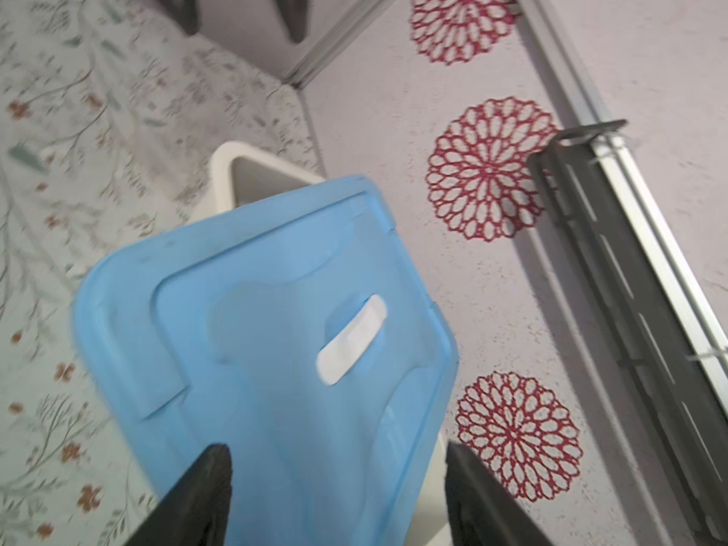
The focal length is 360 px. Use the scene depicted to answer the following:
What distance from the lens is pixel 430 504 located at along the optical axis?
352mm

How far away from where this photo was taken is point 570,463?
20.40 inches

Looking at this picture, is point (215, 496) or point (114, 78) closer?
point (215, 496)

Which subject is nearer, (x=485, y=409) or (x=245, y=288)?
(x=245, y=288)

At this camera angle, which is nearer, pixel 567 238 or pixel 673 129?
pixel 567 238

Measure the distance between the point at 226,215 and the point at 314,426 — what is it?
0.436 ft

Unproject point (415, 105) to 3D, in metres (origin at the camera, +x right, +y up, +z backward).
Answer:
(0.090, 0.282, -0.641)

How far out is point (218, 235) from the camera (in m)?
0.203

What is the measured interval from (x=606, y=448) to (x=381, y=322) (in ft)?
1.254

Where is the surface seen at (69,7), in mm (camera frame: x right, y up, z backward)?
(-347, 292, -385)

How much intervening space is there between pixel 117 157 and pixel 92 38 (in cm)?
15.4

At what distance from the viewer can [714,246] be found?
434 millimetres

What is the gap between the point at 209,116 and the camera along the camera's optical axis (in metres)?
0.510

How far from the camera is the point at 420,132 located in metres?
0.636

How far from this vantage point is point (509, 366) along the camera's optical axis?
22.07 inches

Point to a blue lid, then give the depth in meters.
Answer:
(273, 337), 0.217 meters

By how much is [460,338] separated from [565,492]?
232mm

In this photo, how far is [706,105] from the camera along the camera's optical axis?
1.427 ft
